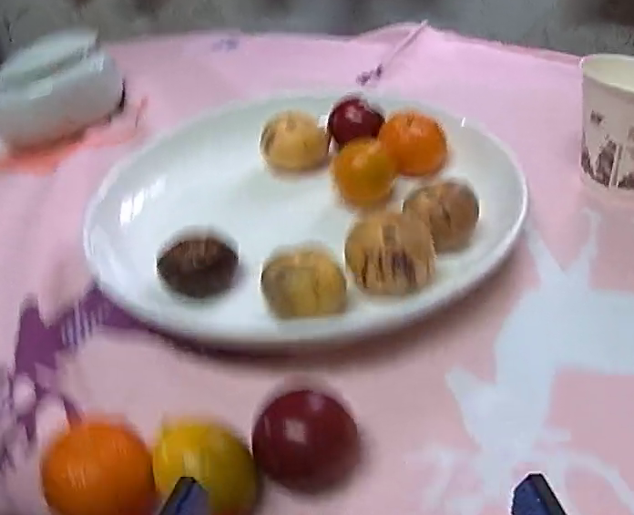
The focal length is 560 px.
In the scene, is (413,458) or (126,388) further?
(126,388)

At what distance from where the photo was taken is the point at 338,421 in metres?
0.194

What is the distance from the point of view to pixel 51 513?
0.648 feet

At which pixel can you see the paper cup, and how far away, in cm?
[632, 140], 29.9 cm

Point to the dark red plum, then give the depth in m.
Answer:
(304, 437), 0.190 m

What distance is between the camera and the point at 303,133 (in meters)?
0.362

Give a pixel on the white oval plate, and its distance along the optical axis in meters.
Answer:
[154,204], 0.360 meters

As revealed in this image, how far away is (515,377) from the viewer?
0.758ft

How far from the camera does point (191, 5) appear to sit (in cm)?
111.8

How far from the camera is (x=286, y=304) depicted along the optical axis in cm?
24.6

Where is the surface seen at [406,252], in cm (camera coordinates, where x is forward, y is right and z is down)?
(25.8, 4.1, -0.3)

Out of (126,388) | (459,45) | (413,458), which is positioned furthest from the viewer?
(459,45)

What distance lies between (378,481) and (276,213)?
7.42 inches

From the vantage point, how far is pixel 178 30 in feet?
3.831

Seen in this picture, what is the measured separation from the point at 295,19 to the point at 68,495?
1055 mm

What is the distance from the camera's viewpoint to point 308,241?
1.050 ft

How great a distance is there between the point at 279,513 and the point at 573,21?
3.174 feet

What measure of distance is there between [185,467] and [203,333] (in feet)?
0.209

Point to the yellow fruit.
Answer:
(204, 464)

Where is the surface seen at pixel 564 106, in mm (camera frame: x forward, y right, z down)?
(430, 204, -134)

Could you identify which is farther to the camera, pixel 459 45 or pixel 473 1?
pixel 473 1
